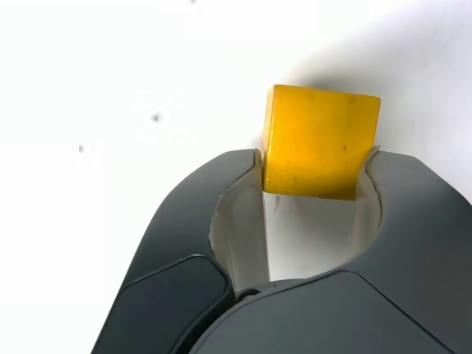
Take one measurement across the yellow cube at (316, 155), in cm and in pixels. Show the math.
True span ~ 3.8 cm
Opposite edges: (312, 196), (325, 90)
Span in the image = sqrt((325 - 312)**2 + (196 - 90)**2) = 107 px
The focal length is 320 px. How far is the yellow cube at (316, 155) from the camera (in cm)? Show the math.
Depth = focal length * true span / span in the image = 320 * 3.8 / 107 = 11.4 cm
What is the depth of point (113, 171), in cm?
22.3
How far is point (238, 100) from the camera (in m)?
0.210
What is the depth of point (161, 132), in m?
0.216
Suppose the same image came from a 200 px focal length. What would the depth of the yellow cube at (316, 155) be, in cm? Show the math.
Depth = focal length * true span / span in the image = 200 * 3.8 / 107 = 7.1 cm
